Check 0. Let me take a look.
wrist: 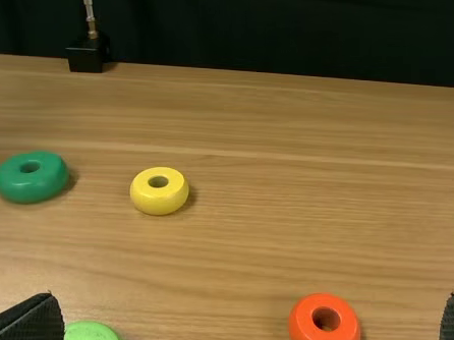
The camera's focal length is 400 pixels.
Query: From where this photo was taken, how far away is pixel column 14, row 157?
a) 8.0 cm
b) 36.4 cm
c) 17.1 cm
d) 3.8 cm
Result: b) 36.4 cm
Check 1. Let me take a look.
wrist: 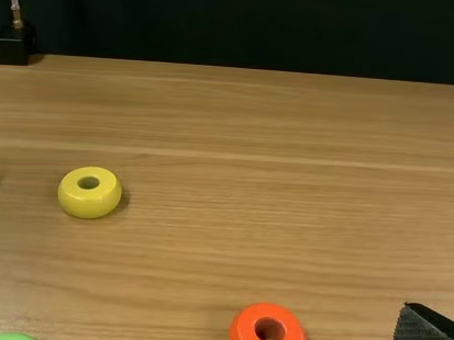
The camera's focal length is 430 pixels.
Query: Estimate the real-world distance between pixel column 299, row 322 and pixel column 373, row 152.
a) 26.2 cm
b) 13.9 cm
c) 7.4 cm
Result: a) 26.2 cm
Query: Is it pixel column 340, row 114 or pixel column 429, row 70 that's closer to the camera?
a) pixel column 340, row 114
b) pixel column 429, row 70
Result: a) pixel column 340, row 114
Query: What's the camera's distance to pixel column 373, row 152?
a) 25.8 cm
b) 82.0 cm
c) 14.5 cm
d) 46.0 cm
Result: d) 46.0 cm
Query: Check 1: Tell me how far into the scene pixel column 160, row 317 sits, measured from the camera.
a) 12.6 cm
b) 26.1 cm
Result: b) 26.1 cm
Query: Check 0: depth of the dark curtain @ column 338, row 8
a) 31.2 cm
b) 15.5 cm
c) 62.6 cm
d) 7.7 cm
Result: c) 62.6 cm
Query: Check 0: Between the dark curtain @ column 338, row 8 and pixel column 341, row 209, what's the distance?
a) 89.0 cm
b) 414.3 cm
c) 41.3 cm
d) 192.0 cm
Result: c) 41.3 cm
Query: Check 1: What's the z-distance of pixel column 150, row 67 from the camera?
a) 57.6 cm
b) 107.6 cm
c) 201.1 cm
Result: a) 57.6 cm
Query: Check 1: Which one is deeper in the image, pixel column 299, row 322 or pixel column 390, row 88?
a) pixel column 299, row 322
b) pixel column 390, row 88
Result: b) pixel column 390, row 88
